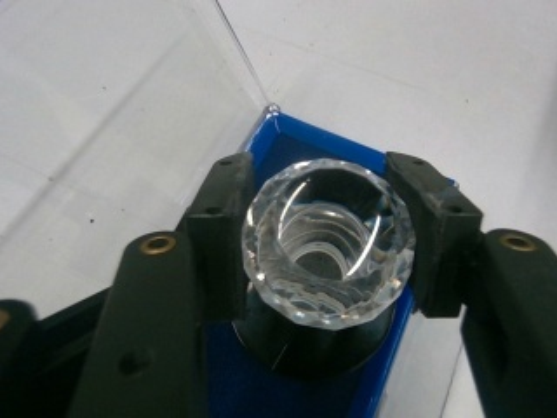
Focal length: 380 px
Input: What is the depth value of pixel (317, 23)?
(A) 20.9 centimetres
(B) 44.1 centimetres
Output: A
Input: Compute the norm of the vector from pixel (503, 89) to pixel (61, 56).
(A) 8.3 centimetres
(B) 13.8 centimetres
(C) 23.0 centimetres
Output: C
Input: Tell me if pixel (80, 397) is nearer to the camera than 10 centimetres.
(A) Yes
(B) No
Output: A
Input: Check whether the distance from the camera to pixel (503, 89) exceeds 42 centimetres.
(A) Yes
(B) No
Output: B
Input: How far does the camera sit from pixel (61, 56)?
(A) 9.7 centimetres
(B) 29.7 centimetres
(C) 14.1 centimetres
(D) 20.5 centimetres
Output: D
